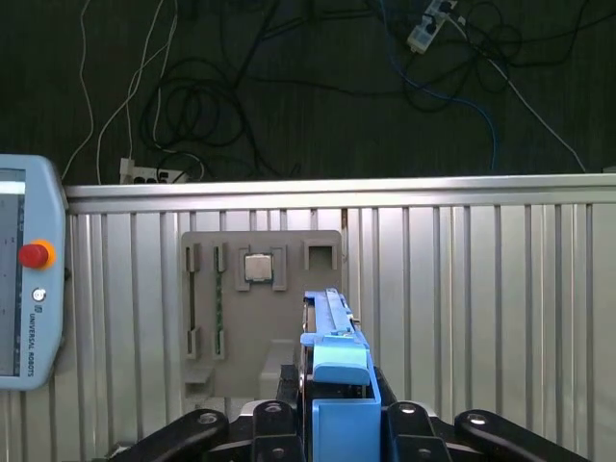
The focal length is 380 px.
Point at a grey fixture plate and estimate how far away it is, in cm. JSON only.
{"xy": [259, 318], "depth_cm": 49.4}
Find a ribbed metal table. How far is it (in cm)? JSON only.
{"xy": [482, 288], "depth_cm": 49.7}
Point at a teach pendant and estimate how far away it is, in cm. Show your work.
Position in the image: (25, 269)
Edges: (33, 155), (33, 389)
Size in the image = 389 − 155 = 234 px
Physical size ≈ 29.3 cm
Distance from the camera = focal length × physical size ÷ size in the image = 380 × 29.3 ÷ 234 = 47.6 cm
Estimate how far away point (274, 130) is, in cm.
132.4
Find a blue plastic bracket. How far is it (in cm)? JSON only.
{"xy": [338, 371], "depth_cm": 11.9}
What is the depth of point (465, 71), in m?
1.31
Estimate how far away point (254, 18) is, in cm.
131.6
